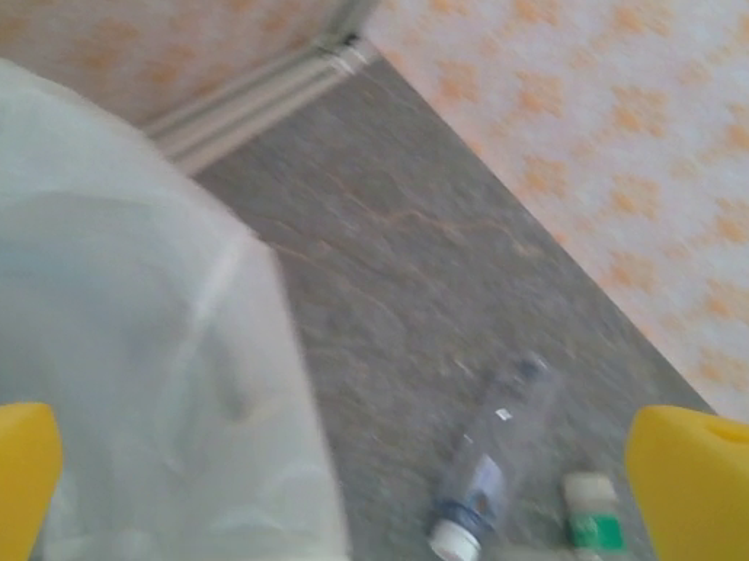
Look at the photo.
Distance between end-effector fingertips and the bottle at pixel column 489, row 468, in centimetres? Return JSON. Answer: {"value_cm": 41.6}
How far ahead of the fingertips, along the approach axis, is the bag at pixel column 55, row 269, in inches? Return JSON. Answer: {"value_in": 3.7}
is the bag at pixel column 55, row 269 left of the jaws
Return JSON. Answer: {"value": true}
